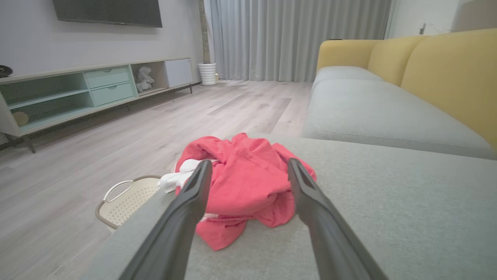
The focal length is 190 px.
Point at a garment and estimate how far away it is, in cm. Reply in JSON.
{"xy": [248, 186], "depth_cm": 23.0}
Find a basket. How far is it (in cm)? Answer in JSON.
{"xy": [128, 198], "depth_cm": 70.8}
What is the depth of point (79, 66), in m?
1.684
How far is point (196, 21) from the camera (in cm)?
318.7
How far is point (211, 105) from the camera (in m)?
2.187
